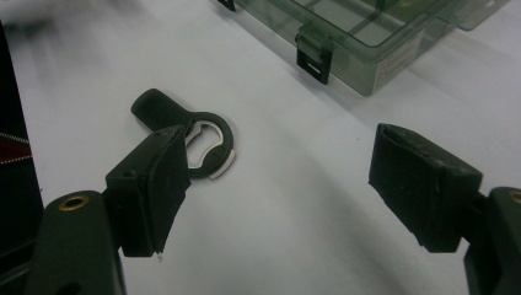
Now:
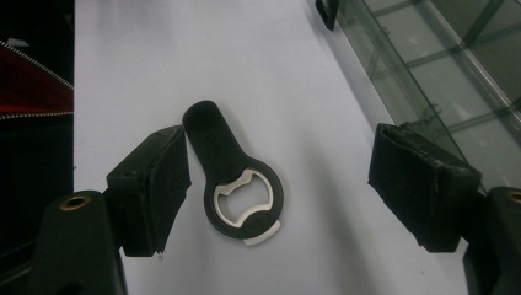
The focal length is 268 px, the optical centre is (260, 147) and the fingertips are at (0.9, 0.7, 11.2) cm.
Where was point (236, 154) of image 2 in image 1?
[182, 114]
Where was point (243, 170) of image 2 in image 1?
[192, 124]
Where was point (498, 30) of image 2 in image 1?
out of view
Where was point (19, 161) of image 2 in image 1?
out of view
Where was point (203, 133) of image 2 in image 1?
[152, 110]
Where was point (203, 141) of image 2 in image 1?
[154, 116]
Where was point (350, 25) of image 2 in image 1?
out of view
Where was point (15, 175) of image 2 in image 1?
out of view
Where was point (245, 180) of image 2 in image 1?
[195, 131]
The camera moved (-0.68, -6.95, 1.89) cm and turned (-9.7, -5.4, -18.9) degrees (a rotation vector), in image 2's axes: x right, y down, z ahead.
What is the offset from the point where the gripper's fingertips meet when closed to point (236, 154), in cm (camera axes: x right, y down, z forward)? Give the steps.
In image 1: (182, 114)
Lens distortion: small
Corrected for the turn = (182, 114) rotated by (9.7, 5.4, 18.9) degrees = (228, 48)
Shift in y = 48 - 154 = -106 px
Pixels from centre = 48 - 147 = -99 px
Depth = (focal length * move down - pixels from centre * move ahead) / shift = (268 * (-6.95) - (-99) * 1.89) / (-106) = (-1862.6 - (-187.11)) / (-106) = -1675.49 / (-106) = 15.8 cm
Right of the camera = (x - centre x) * depth / focal length = (236 - 260) * 15.8 / 268 = -1.4 cm
Down from the camera = (y - centre y) * depth / focal length = (154 - 147) * 15.8 / 268 = 0.4 cm
From the fingertips = (right, down, depth) - fingertips = (-1.4, 0.4, 15.8) - (0.9, 0.7, 11.2) = (-2.3, -0.3, 4.6) cm
Would closing now pinch that exact spot? no
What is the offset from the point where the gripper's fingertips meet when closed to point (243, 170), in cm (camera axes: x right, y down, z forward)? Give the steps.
In image 1: (192, 124)
Lens distortion: small
Corrected for the turn = (192, 124) rotated by (9.7, 5.4, 18.9) degrees = (235, 61)
Shift in y = 61 - 170 = -109 px
Pixels from centre = 61 - 147 = -86 px
Depth = (focal length * move down - pixels from centre * move ahead) / shift = (268 * (-6.95) - (-86) * 1.89) / (-109) = (-1862.6 - (-162.54)) / (-109) = -1700.06 / (-109) = 15.6 cm
Right of the camera = (x - centre x) * depth / focal length = (243 - 260) * 15.6 / 268 = -1.0 cm
Down from the camera = (y - centre y) * depth / focal length = (170 - 147) * 15.6 / 268 = 1.3 cm
From the fingertips = (right, down, depth) - fingertips = (-1.0, 1.3, 15.6) - (0.9, 0.7, 11.2) = (-1.9, 0.6, 4.4) cm
Would closing now pinch that exact spot? no
